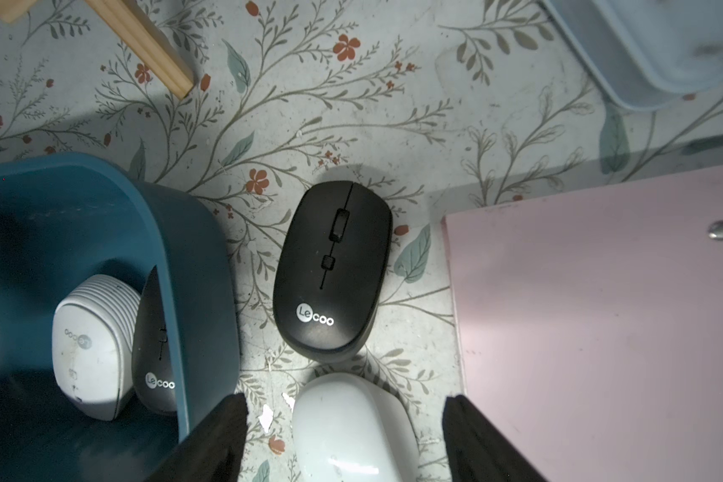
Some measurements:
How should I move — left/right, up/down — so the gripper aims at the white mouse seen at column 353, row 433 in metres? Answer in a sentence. Move 0.002 m to the right and 0.064 m down to align with the white mouse seen at column 353, row 433.
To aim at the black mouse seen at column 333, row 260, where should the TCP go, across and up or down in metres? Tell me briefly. Correction is 0.009 m to the left and 0.016 m up.
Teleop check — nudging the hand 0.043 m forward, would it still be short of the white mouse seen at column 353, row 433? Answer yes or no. no
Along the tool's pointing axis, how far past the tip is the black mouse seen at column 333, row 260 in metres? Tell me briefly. About 0.067 m, forward only.
